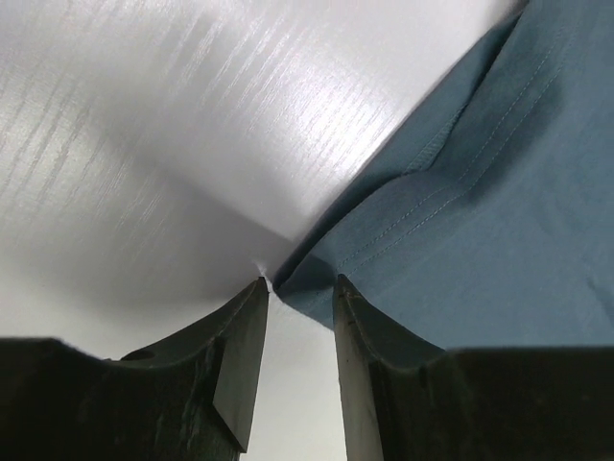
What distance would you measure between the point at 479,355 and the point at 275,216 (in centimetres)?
11.1

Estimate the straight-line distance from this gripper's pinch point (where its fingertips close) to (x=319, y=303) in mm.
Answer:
18

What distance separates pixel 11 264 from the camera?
4.53 inches

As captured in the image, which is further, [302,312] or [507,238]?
[507,238]

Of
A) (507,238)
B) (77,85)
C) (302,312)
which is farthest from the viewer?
(507,238)

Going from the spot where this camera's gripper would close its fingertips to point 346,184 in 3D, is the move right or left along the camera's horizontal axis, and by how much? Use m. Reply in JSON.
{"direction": "right", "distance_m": 0.021}

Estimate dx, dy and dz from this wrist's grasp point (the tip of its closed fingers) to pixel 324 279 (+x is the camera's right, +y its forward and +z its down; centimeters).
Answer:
(1.3, 0.6, 0.0)

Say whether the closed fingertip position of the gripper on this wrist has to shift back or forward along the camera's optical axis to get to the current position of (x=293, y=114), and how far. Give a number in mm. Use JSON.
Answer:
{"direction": "back", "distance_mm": 23}

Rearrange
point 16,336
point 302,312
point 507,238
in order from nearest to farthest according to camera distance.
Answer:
point 16,336 < point 302,312 < point 507,238

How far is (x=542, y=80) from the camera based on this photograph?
0.144 metres

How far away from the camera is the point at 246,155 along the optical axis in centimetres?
12.6

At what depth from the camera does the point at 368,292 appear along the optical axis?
0.168 metres

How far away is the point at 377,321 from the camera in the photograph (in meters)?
0.095

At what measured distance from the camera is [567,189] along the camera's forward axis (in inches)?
7.37

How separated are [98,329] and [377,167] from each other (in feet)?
0.391

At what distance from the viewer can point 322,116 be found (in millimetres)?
130

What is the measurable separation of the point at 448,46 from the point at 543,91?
0.146 ft

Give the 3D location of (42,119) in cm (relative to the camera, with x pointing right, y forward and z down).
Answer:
(-7.4, 10.3, -3.2)

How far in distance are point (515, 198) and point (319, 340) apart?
0.114 meters

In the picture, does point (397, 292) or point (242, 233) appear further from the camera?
point (397, 292)

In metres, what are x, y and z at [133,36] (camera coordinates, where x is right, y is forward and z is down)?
(-0.048, 0.102, -0.054)

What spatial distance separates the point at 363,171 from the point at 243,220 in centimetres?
4.9

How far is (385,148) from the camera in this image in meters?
0.143

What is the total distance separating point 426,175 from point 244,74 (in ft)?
0.263

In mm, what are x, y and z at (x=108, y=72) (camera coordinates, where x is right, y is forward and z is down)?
(-56, 103, -45)

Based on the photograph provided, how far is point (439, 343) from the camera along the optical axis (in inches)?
8.07

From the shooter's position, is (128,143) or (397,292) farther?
(397,292)
